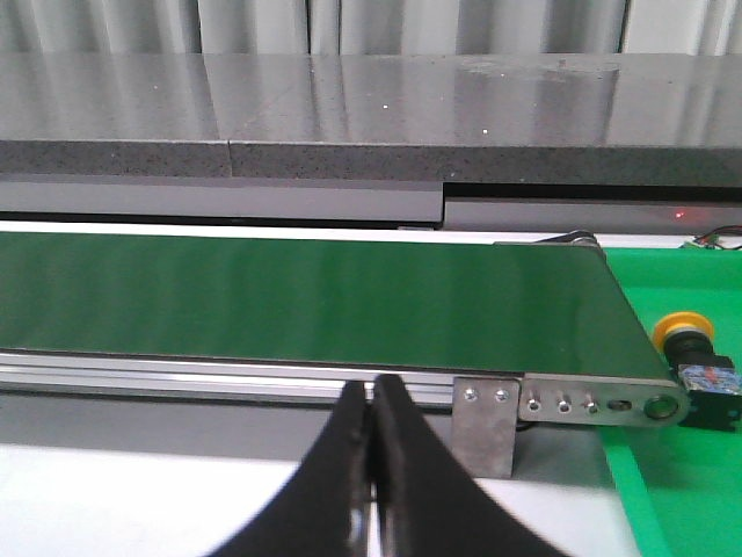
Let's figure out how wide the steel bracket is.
~1.3 inches.
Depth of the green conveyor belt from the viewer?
~13.9 inches.
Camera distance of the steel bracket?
~12.0 inches.
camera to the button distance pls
~14.5 inches.
